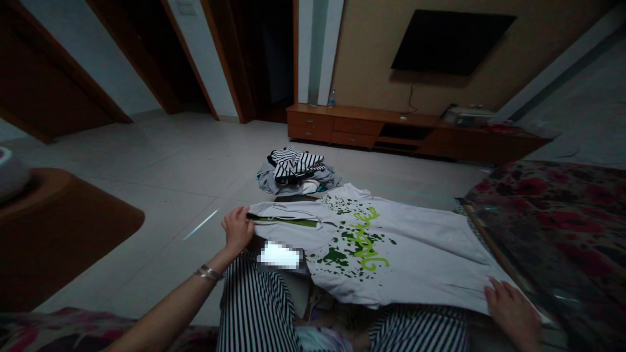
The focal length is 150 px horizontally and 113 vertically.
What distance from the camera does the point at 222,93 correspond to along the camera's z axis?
1980mm

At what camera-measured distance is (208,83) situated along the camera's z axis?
6.210 feet

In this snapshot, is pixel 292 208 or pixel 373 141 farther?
pixel 373 141

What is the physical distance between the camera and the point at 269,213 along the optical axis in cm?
53.6

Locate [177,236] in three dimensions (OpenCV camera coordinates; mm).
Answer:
(-765, 409, 842)

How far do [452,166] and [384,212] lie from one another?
1.76 meters

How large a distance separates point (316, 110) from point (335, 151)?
654mm

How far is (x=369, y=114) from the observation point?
5.504 feet

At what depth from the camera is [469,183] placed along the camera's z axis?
1.60m

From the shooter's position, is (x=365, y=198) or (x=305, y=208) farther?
(x=365, y=198)

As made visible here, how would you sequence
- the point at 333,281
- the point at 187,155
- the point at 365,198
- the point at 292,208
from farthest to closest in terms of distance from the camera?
the point at 187,155, the point at 365,198, the point at 292,208, the point at 333,281

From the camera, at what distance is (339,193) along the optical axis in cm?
65.4

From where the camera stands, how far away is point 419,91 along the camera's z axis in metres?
1.63

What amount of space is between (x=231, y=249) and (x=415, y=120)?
2.06 meters

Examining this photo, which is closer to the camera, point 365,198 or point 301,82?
point 365,198

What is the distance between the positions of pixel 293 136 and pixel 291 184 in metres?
1.36

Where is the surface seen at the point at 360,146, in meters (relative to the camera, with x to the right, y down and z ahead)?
(0.546, -0.557, 1.839)

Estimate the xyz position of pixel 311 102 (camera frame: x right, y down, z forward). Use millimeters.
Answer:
(-42, -1234, 1812)

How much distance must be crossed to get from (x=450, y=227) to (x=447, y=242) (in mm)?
88

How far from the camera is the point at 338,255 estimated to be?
17.57 inches

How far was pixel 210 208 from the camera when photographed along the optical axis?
101.4cm

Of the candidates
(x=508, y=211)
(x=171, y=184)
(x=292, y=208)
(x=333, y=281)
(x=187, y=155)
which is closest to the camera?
(x=333, y=281)

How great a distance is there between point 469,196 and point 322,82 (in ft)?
6.47
